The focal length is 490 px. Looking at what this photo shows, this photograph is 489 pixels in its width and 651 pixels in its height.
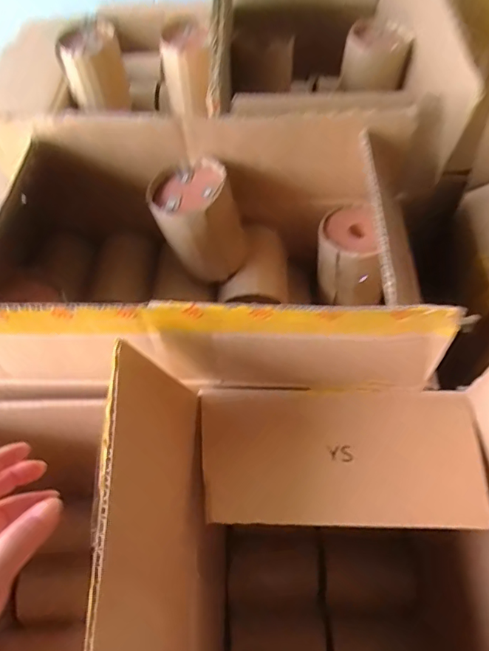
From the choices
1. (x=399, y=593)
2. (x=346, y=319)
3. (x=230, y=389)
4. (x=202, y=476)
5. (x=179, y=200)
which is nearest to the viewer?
(x=346, y=319)

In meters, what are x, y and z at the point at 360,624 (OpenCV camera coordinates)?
(0.134, 0.348, 0.570)

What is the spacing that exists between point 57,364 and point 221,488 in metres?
0.192

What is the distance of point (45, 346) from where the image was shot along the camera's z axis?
1.425 feet

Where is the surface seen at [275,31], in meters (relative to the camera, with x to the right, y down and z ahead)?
(0.041, -0.392, 0.654)

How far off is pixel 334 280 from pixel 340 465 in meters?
0.243

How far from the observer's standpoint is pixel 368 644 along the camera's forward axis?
0.560m

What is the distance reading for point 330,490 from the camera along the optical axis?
0.392 meters

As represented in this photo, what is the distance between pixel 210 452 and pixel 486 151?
0.437 metres

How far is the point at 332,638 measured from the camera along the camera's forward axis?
565 mm

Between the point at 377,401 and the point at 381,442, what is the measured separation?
0.041 meters

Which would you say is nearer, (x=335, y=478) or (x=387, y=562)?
(x=335, y=478)

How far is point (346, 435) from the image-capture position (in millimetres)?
422

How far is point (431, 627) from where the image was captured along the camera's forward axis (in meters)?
0.556

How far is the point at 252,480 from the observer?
1.324 feet

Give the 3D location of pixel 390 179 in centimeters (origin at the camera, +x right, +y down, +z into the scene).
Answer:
(16.5, -16.5, 55.5)

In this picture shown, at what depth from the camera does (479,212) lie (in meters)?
0.547

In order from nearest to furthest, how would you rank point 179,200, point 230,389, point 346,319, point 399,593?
point 346,319 < point 230,389 < point 179,200 < point 399,593

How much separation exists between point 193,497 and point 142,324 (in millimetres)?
151

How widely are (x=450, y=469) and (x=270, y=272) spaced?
0.300m

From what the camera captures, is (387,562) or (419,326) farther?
(387,562)

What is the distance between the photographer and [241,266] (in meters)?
0.574
